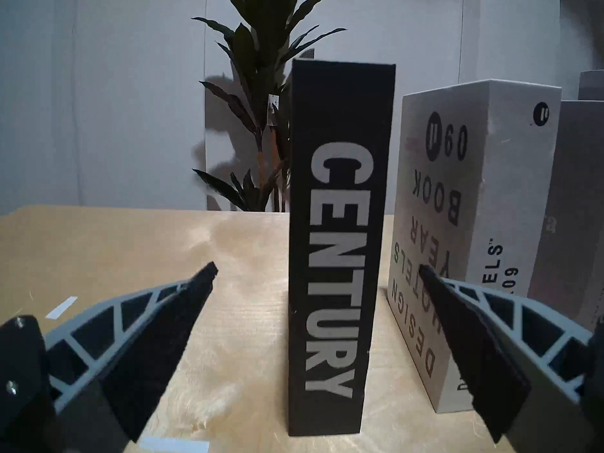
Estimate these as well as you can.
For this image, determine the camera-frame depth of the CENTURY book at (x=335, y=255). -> 0.156 meters
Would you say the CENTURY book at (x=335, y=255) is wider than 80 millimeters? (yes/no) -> no
